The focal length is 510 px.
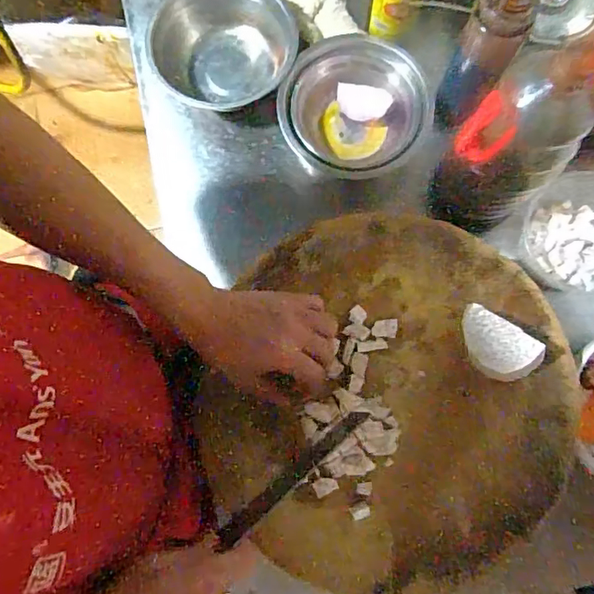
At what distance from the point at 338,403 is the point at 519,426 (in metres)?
0.190

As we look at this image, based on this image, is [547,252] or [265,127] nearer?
[547,252]

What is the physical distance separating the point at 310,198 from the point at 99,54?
1182mm

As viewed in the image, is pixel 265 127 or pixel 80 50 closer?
pixel 265 127

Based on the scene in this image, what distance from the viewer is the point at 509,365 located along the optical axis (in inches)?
19.38

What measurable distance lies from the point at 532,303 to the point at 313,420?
10.26 inches

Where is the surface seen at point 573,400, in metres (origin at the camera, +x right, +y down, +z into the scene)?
(0.285, 0.106, 0.516)

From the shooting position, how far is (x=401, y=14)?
606 mm

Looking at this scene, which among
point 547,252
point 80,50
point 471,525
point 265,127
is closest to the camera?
point 471,525

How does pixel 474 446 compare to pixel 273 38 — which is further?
pixel 273 38

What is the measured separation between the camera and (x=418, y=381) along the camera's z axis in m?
0.543

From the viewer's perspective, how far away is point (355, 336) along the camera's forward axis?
20.83 inches

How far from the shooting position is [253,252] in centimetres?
65.6

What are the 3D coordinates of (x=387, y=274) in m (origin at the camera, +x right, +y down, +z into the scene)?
(0.100, -0.025, 0.555)

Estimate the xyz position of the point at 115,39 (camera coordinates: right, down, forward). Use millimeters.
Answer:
(-514, -730, 1444)

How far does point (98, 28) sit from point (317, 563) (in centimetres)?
149.6

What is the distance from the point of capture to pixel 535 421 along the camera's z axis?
520 mm

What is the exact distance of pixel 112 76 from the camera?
1586 millimetres

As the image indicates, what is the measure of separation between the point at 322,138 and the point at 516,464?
1.545ft

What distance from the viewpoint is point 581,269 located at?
2.007 feet

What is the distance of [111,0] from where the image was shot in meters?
1.408

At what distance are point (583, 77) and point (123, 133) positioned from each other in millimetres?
1537

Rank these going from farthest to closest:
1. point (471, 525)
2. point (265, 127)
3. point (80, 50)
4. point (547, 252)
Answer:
point (80, 50) > point (265, 127) > point (547, 252) > point (471, 525)
